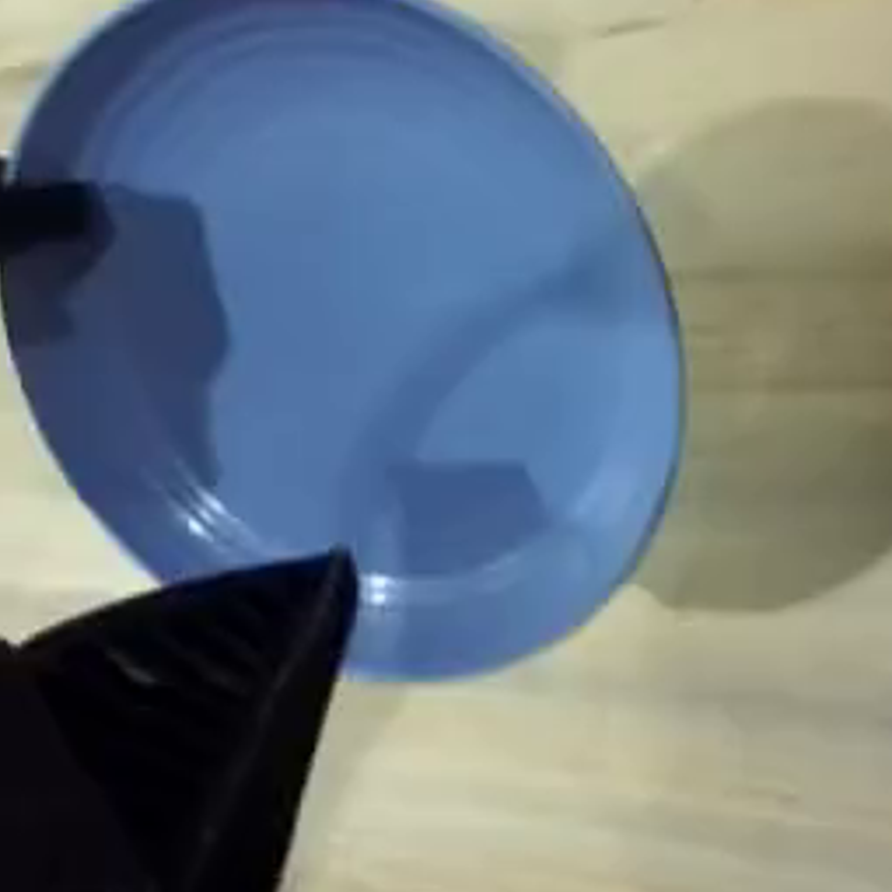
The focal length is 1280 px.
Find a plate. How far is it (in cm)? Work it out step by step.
Location: (348, 316)
Edge pixels: (17, 151), (674, 479)
Span in the image = √((674 - 17)² + (479 - 151)²) = 734 px
Physical span ≈ 17.4 cm
Distance = focal length · physical span / span in the image = 1280 · 17.4 / 734 = 30.3 cm
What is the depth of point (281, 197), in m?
0.31
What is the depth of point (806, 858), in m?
0.43
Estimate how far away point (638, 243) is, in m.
0.28
